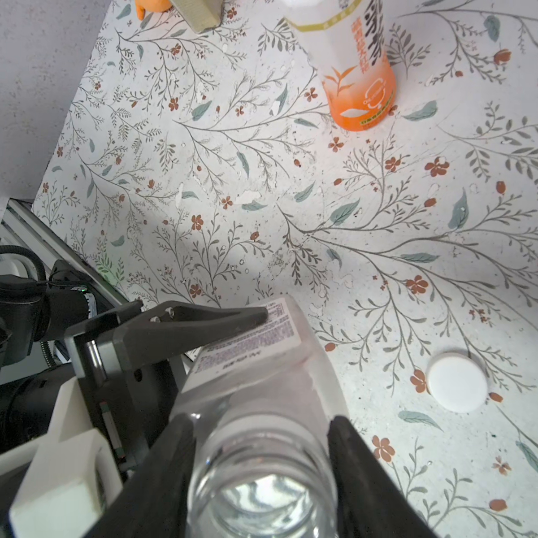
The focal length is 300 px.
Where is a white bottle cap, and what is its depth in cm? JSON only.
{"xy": [456, 382], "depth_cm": 22.7}
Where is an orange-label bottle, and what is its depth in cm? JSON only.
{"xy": [336, 27], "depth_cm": 17.5}
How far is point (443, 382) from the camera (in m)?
0.230
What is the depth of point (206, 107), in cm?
38.0
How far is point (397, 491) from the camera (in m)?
0.069
